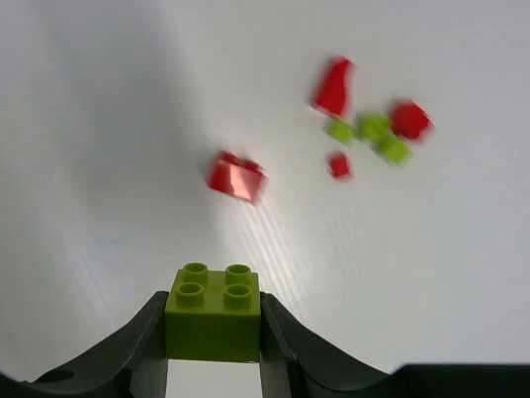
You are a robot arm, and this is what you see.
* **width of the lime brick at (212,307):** 30 millimeters
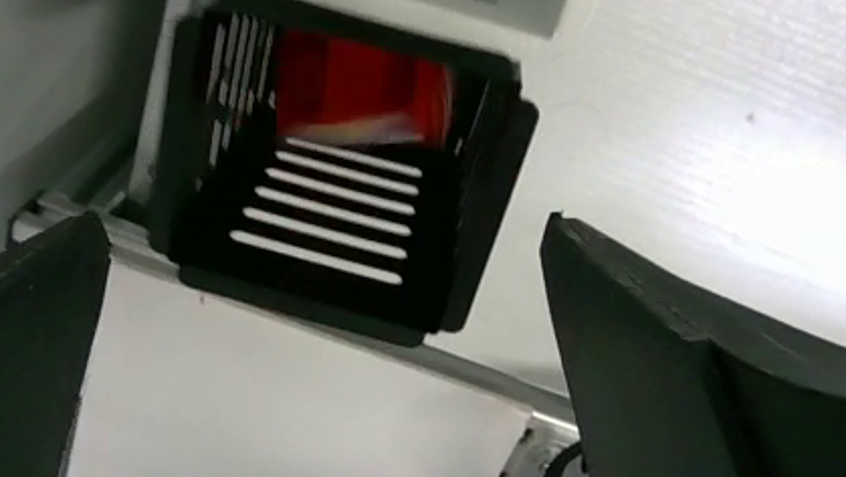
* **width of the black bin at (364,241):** 85 millimeters
